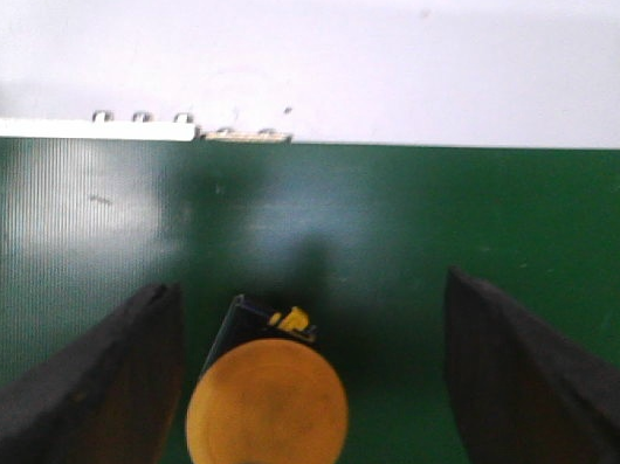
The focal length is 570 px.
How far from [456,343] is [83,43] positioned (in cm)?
21.9

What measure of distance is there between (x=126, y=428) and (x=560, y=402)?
65 mm

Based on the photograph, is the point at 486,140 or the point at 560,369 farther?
the point at 486,140

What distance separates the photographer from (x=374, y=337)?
215 mm

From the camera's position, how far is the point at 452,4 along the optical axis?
0.282m

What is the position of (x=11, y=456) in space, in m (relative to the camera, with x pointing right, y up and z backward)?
(-0.031, -0.023, -0.063)

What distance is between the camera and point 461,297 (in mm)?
121

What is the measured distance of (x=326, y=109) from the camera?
27.6 cm

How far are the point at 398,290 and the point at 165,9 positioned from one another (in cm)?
16.7

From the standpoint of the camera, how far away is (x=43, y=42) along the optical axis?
255mm

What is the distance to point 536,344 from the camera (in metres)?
0.092

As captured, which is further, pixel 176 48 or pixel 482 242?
pixel 176 48

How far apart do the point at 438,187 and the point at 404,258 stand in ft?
0.097

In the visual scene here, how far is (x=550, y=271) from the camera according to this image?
223 mm

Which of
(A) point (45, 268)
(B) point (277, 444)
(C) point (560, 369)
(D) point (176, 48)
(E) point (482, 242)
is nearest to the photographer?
(C) point (560, 369)

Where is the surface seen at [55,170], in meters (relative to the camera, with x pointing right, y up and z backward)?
(-0.086, 0.021, -0.195)

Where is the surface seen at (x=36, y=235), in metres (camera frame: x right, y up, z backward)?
(-0.092, -0.001, -0.196)

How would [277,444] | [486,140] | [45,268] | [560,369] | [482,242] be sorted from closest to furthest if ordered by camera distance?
1. [560,369]
2. [277,444]
3. [45,268]
4. [482,242]
5. [486,140]

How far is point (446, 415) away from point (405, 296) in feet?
0.155

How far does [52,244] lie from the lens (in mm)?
197

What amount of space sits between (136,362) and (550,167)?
0.584 ft

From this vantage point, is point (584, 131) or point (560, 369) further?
point (584, 131)

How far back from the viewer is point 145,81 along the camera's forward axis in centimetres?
26.3
